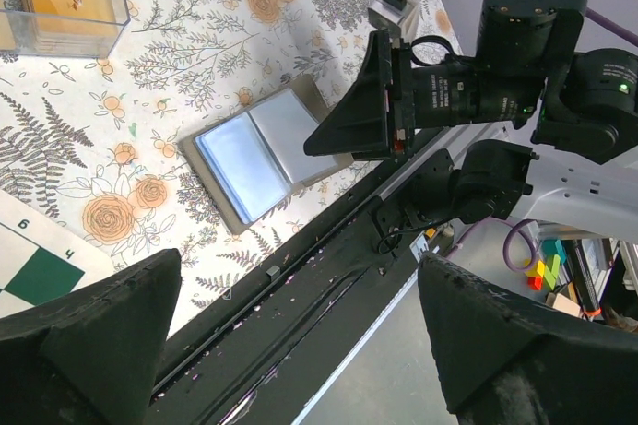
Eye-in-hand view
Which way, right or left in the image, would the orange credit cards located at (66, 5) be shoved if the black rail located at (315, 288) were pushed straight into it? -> Left
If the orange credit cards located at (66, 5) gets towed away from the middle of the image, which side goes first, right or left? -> Left
